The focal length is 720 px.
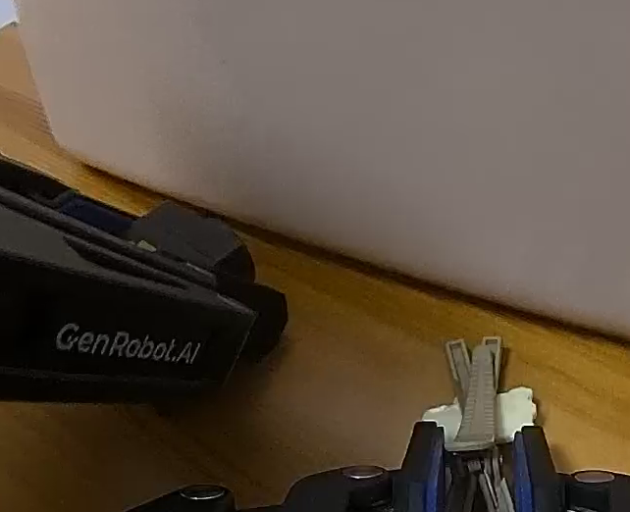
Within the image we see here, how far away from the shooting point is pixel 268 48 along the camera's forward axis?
0.567 feet

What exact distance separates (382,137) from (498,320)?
6.5cm

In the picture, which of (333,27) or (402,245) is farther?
(402,245)

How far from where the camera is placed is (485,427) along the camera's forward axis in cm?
13.9

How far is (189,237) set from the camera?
18.4cm

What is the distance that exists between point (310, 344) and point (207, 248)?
0.137 ft

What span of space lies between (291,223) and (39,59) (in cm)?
11.0

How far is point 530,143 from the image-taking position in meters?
0.153

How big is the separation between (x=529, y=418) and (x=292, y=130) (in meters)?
0.094

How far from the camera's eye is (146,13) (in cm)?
18.8

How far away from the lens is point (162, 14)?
0.604 feet

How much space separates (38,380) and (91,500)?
0.082 m

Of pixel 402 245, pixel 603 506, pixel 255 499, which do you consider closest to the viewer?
pixel 603 506

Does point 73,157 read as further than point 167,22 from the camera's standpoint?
Yes

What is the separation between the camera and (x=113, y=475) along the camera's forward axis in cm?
17.4

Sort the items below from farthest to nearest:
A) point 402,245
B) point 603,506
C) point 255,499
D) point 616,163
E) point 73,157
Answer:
point 73,157 > point 402,245 > point 255,499 > point 616,163 > point 603,506

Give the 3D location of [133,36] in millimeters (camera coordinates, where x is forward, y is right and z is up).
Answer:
(197, -53, 61)

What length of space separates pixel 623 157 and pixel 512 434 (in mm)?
63

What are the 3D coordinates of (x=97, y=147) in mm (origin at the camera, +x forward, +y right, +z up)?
(248, -77, 37)

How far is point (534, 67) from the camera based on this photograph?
0.140 m

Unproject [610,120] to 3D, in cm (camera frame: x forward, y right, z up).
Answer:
(13.9, 5.9, 2.8)

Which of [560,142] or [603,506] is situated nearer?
[603,506]

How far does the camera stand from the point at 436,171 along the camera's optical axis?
0.173m
